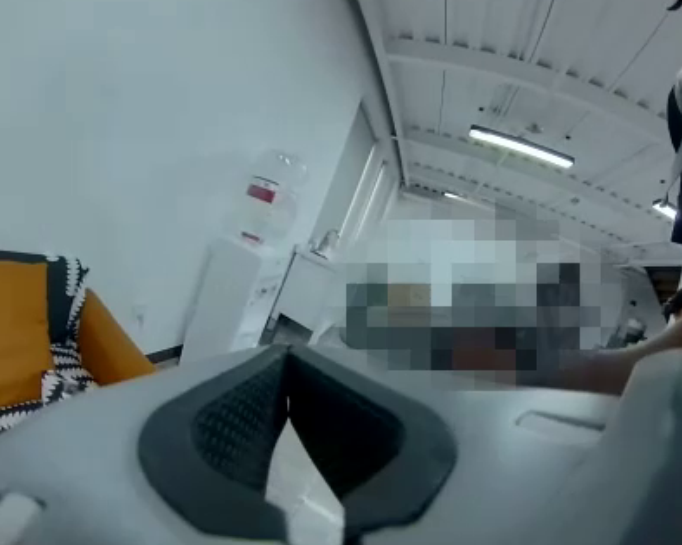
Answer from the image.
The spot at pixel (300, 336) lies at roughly ninety-six inches from the camera.
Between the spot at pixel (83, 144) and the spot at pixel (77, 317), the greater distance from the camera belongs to the spot at pixel (77, 317).
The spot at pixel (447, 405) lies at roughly three inches from the camera.
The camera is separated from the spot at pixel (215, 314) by forty-nine inches.
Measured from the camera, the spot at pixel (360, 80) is ninety inches away.
